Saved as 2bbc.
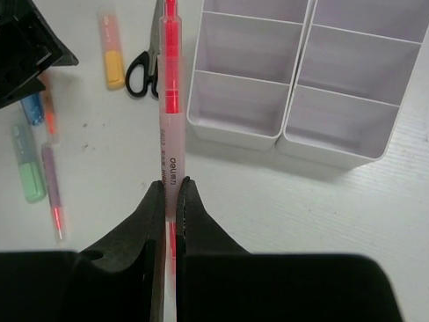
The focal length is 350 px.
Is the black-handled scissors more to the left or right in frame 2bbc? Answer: Left.
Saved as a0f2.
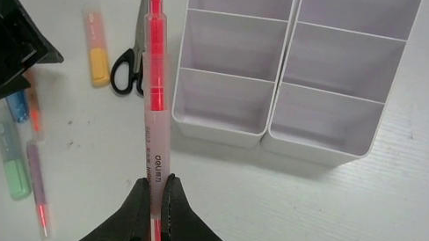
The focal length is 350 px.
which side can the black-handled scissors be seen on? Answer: Left.
